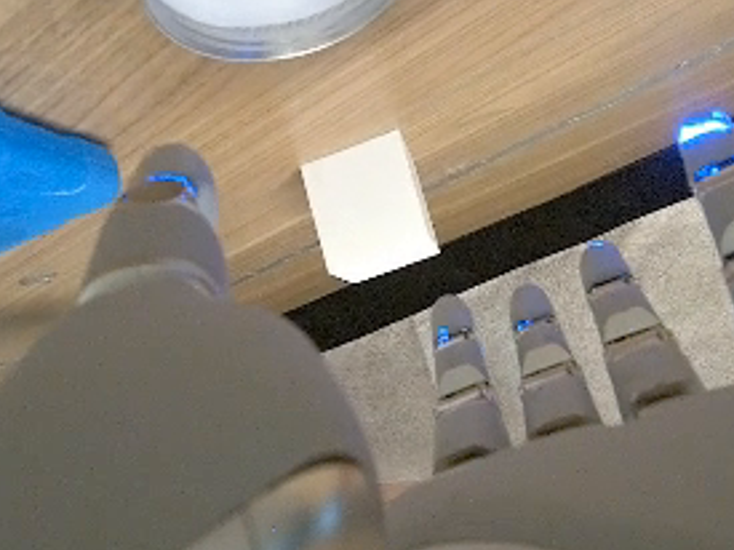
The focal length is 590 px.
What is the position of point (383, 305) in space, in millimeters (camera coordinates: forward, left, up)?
(798, -25, -38)

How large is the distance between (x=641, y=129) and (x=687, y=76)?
0.100 meters

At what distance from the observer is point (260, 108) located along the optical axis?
28.9 cm

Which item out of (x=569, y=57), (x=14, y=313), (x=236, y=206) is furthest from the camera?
(x=14, y=313)

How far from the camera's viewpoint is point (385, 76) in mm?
294

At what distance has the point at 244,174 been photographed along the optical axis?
1.188 ft

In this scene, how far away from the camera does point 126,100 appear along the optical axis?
25.4 cm

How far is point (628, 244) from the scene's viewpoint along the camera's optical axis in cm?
61.1

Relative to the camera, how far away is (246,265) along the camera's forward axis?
1.865 feet

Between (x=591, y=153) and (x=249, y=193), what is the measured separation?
0.332 metres

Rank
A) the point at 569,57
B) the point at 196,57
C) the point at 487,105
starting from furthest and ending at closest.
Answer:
the point at 487,105 > the point at 569,57 > the point at 196,57

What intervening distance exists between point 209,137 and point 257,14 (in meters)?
0.099

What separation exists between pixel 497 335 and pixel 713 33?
38.9 centimetres

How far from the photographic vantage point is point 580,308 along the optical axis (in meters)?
0.637

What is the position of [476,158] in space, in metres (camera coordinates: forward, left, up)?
(0.461, -0.088, 0.084)

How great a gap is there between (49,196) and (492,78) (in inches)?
9.00

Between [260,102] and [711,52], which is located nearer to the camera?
[260,102]

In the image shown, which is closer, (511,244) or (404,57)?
(404,57)

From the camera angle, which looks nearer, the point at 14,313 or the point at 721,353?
the point at 14,313

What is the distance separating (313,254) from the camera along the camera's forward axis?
60.5cm

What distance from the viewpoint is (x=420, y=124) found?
363 mm

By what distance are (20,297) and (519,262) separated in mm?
501

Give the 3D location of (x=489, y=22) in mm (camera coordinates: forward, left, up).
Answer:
(272, -58, 108)
